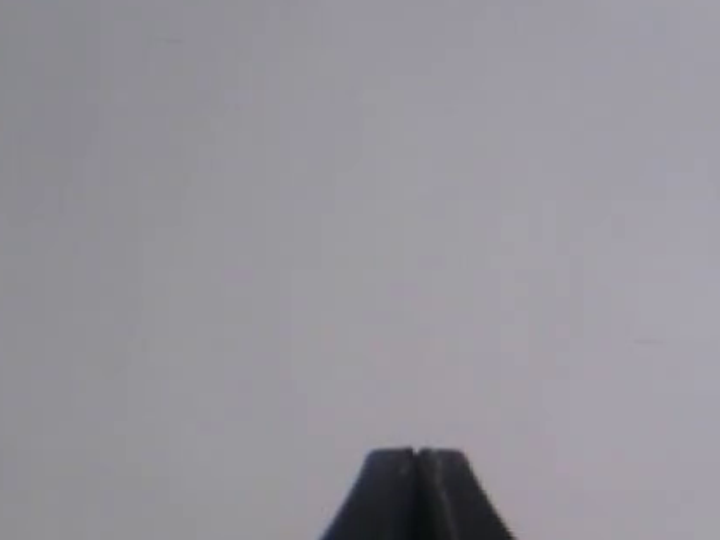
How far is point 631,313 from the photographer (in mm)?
629

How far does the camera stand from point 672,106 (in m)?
0.61

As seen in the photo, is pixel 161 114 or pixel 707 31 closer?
pixel 707 31

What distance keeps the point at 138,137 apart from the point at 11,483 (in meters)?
0.30

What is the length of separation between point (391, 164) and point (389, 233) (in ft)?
0.17

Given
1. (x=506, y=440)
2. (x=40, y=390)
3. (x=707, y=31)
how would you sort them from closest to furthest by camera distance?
(x=707, y=31) → (x=506, y=440) → (x=40, y=390)

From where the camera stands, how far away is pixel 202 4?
65.3 centimetres

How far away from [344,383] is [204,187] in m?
0.19

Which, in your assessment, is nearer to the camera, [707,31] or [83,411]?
[707,31]

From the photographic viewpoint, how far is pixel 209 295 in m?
0.67

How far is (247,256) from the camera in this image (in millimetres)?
665

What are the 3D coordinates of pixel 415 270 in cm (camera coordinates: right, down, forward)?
(4.2, 0.0, 64.8)

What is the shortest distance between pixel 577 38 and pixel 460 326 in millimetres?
229

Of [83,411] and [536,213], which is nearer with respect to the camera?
[536,213]

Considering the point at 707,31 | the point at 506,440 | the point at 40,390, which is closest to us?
the point at 707,31

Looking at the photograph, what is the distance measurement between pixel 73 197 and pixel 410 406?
12.10 inches

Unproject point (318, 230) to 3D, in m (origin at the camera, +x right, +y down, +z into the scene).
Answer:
(-0.032, -0.030, 0.656)

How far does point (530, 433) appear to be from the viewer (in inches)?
25.46

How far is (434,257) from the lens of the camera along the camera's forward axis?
0.65 metres

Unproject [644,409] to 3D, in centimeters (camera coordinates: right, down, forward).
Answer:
(21.6, 10.6, 63.3)

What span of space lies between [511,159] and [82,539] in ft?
1.50

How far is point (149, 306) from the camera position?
26.72 inches

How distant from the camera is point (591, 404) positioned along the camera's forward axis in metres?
0.64
